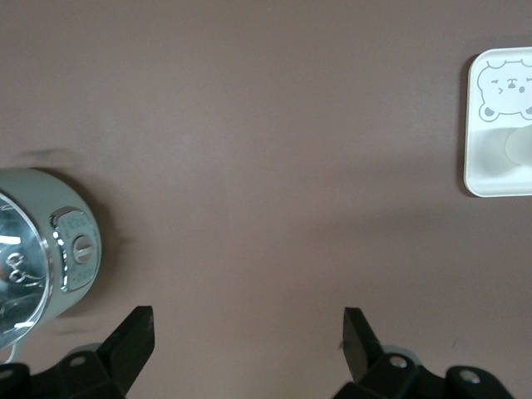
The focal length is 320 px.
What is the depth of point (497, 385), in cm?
9.6
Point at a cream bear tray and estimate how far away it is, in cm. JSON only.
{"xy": [490, 169], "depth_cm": 50.6}
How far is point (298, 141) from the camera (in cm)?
51.3
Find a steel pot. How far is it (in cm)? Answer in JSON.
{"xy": [41, 249], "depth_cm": 40.8}
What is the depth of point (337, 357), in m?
0.565
